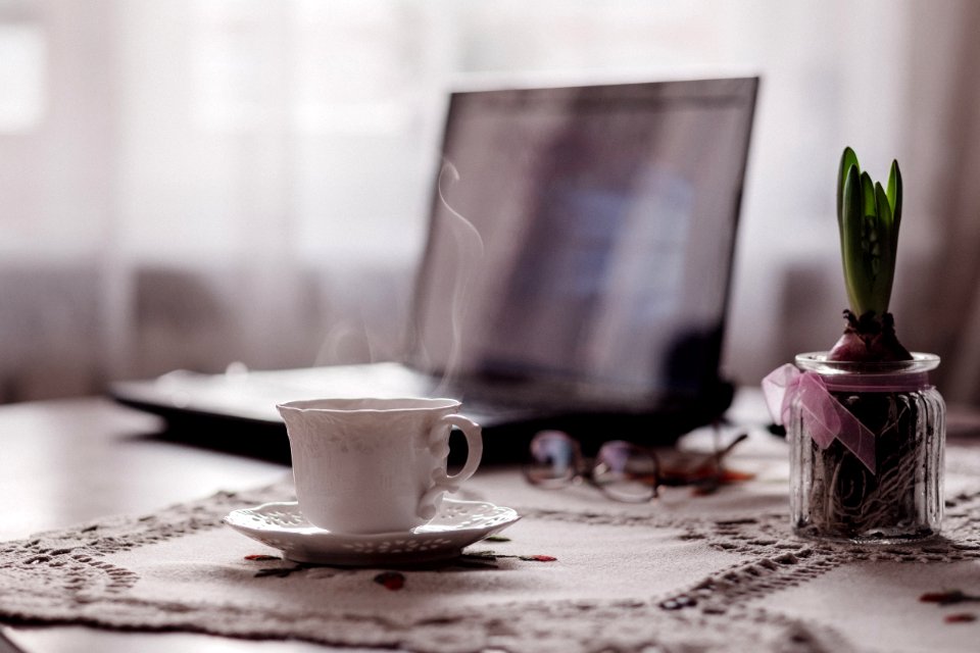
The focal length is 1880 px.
camera-to-white saucer distance = 0.90 m.
the white ceramic teacup near <375, 460> to the laptop near <544, 277> straight line = 0.50 m.
viewer distance to the glass jar = 0.94 m.
Euclidean distance the glass jar near <866, 449> to the white saucer near <373, 546> = 0.25 m.
